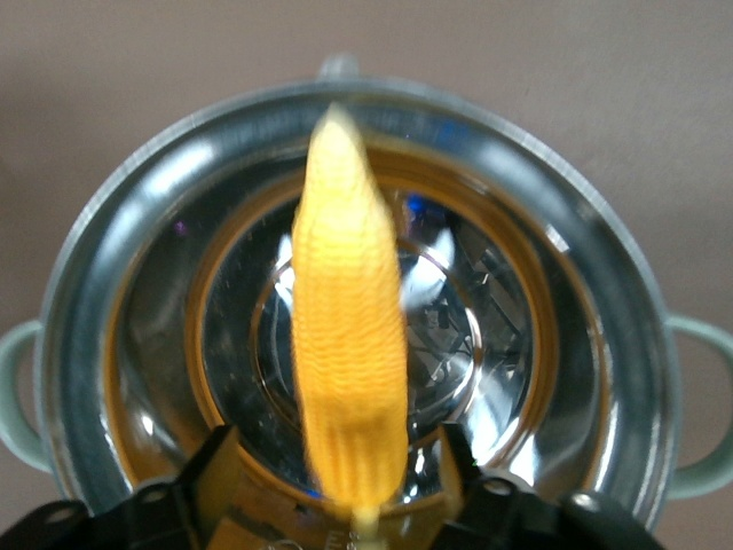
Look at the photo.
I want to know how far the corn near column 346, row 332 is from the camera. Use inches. approximately 6.5 in
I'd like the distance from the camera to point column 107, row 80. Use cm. approximately 28.7 cm
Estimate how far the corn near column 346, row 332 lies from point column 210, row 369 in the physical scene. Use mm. approximately 88 mm
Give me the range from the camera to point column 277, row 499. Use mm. approximately 209 mm
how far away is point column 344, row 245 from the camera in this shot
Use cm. approximately 15.6 cm
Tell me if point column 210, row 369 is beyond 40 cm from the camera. nope
